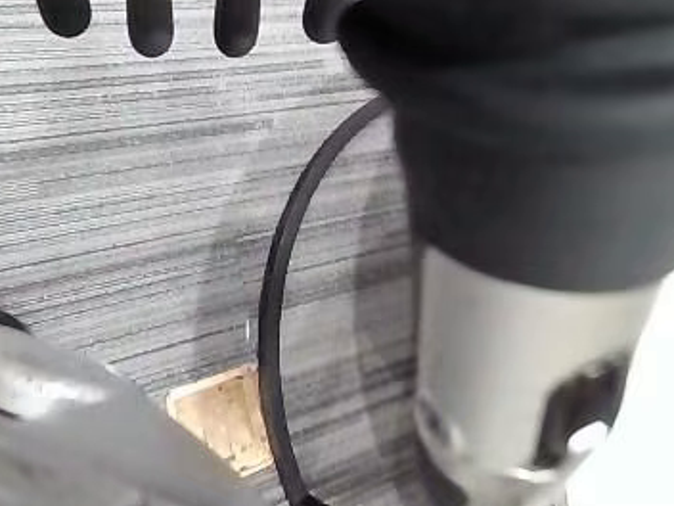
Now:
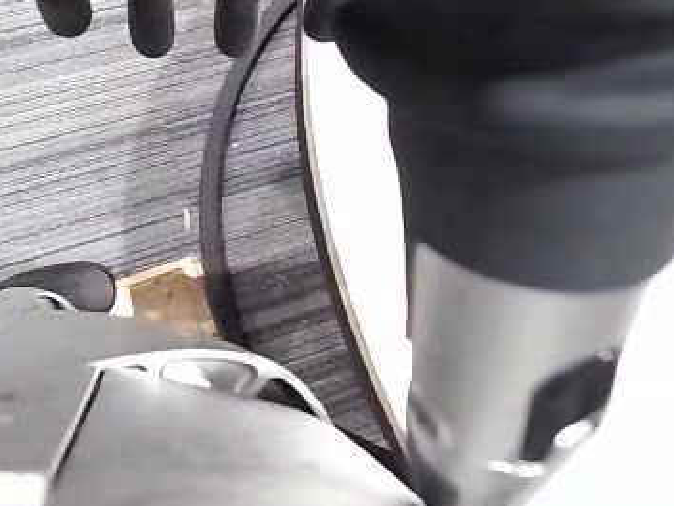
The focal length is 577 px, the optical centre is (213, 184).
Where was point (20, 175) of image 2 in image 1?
[107, 278]
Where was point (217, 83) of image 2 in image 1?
[281, 202]
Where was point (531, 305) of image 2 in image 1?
on the gripper
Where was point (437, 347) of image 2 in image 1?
on the gripper
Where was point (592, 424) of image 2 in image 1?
on the gripper
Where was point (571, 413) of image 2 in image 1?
on the gripper
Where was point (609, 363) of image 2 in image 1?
on the gripper
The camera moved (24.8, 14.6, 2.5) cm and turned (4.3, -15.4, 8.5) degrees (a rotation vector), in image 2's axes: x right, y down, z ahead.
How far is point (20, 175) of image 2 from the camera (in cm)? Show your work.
In image 1: (107, 278)
Lens distortion: small
With the camera's turn undone = (107, 278) rotated by (-4.3, 15.4, -8.5) degrees = (281, 325)
Parallax in x = 281 - 20 = 261 px
Pixels from centre = 281 - 213 = 68 px
Depth = (focal length × move right - pixels from centre × move ahead) / parallax = (577 × 24.8 - 68 × 2.5) / 261 = (14309.6 - 170) / 261 = 14139.6 / 261 = 54.2 cm
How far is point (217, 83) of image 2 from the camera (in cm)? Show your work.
In image 1: (281, 202)
Lens distortion: small
With the camera's turn undone = (281, 202) rotated by (-4.3, 15.4, -8.5) degrees = (453, 225)
Parallax in x = 453 - 217 = 236 px
Pixels from centre = 453 - 213 = 240 px
Depth = (focal length × move right - pixels from centre × move ahead) / parallax = (577 × 24.8 - 240 × 2.5) / 236 = (14309.6 - 600) / 236 = 13709.6 / 236 = 58.1 cm
